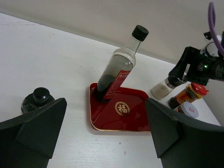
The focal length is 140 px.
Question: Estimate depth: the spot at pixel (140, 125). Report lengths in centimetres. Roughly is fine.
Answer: It's about 44 centimetres away.

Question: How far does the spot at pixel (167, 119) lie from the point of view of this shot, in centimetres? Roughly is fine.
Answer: The spot at pixel (167, 119) sits about 9 centimetres away.

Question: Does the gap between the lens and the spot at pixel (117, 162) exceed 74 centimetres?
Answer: no

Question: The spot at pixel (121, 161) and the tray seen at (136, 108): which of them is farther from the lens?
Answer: It would be the tray seen at (136, 108).

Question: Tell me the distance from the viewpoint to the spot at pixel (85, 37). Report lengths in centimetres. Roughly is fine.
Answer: Looks like 65 centimetres.

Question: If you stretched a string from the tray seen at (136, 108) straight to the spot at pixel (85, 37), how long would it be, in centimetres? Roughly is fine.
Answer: I get 41 centimetres.

